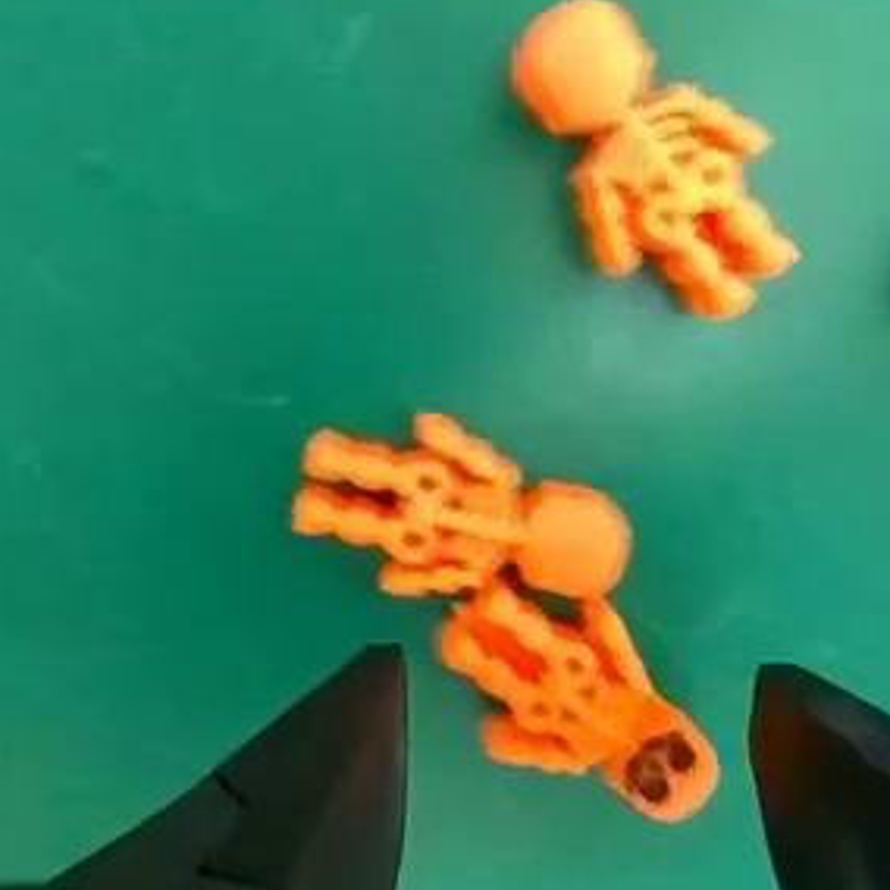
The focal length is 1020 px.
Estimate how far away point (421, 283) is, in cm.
11.4
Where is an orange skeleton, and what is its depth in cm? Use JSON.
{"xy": [669, 211], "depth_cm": 10.5}
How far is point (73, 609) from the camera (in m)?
0.12
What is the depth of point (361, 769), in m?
0.08
